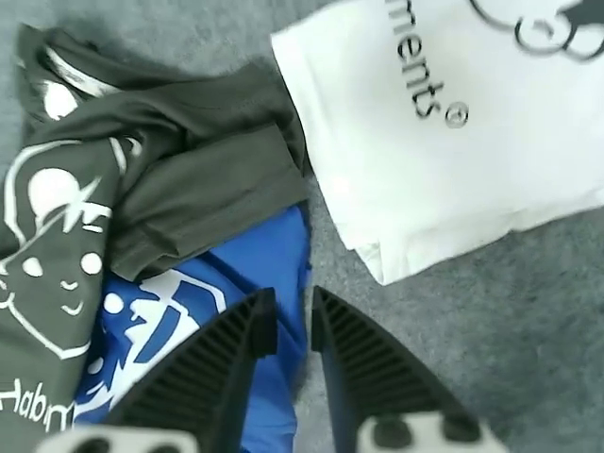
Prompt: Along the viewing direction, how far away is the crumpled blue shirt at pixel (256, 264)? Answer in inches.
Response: Maybe 9.3 inches.

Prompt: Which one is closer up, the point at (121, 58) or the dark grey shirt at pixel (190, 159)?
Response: Closer: the dark grey shirt at pixel (190, 159)

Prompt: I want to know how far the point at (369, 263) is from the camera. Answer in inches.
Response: It's 9.4 inches away.

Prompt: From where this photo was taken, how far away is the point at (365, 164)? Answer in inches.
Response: It's about 9.4 inches away.

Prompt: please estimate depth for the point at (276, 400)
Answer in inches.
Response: Somewhere near 8.3 inches.

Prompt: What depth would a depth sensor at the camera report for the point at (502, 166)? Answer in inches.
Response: The depth is 9.3 inches.

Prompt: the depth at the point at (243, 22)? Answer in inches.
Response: Somewhere near 9.9 inches.

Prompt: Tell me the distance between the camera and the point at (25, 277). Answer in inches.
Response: 9.2 inches.

